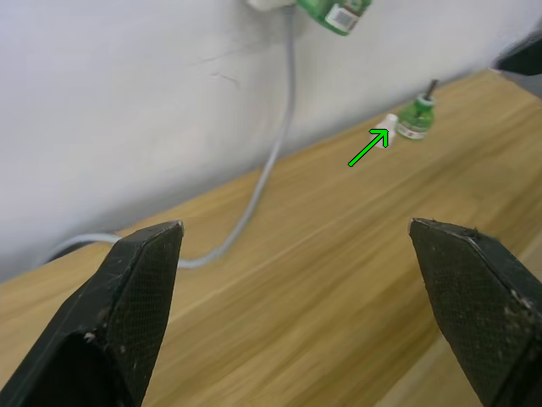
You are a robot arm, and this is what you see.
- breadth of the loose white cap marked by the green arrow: 2.5cm
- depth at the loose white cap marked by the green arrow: 40.3cm
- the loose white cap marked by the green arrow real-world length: 4.1cm
